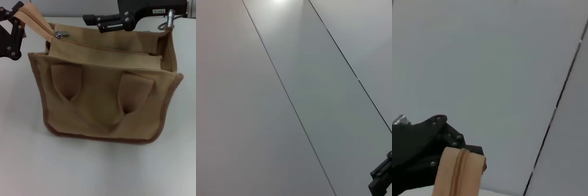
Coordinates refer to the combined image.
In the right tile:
Along the camera's viewing axis, the surface at <499, 187> is 84.2 centimeters out.
The camera sees the surface at <548, 107> at a depth of 81.2 centimeters.
From the viewpoint of this photo, the surface at <587, 126> is 70.3 centimeters away.
The range from the camera to the surface at <398, 38> is 69.9 centimeters.
